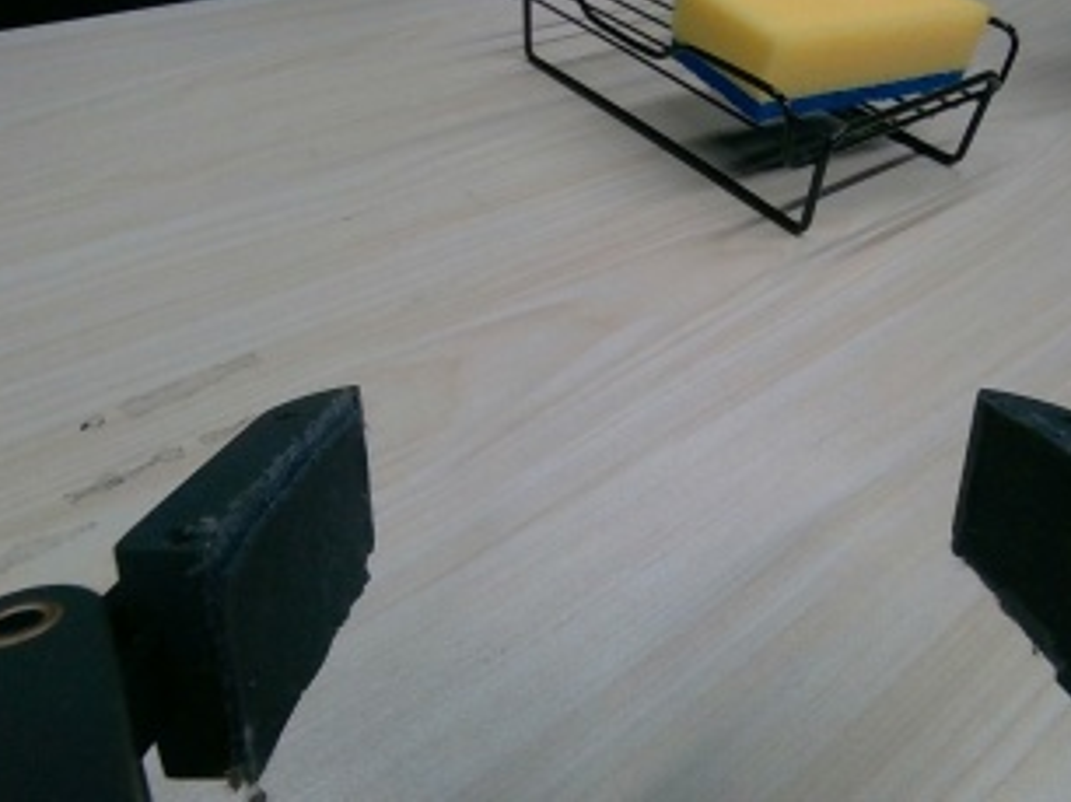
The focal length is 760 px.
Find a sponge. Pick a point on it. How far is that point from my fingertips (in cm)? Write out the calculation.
Where the fingertips would meet: pixel (663, 432), depth ≈ 11.4 cm
Sponge: pixel (852, 33), depth ≈ 28.5 cm
Ahead = object depth - fingertip depth = 28.5 - 11.4 = 17.1 cm
Right of the fingertips ≈ 8.6 cm
Down from the fingertips ≈ -13.9 cm
Straight-line distance = sqrt(ahead^2 + right^2 + down^2) = sqrt(17.1^2 + 8.6^2 + (-13.9)^2) = 23.7 cm
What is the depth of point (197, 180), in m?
0.308
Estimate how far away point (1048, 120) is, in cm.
38.8
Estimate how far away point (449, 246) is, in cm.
28.4
